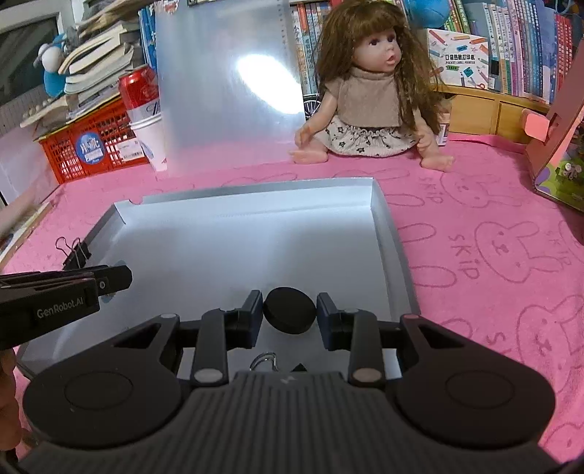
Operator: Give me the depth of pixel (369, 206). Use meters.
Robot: 0.256 metres.
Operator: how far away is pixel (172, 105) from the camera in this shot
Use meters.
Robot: 0.371 metres.
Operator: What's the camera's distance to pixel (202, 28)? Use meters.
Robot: 0.330 metres.
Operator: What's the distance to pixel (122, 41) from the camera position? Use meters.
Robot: 0.319 metres.
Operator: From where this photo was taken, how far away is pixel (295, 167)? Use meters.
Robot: 0.358 metres.
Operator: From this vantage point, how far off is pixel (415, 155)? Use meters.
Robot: 0.345 metres.
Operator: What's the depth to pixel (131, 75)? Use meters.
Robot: 0.316 metres.
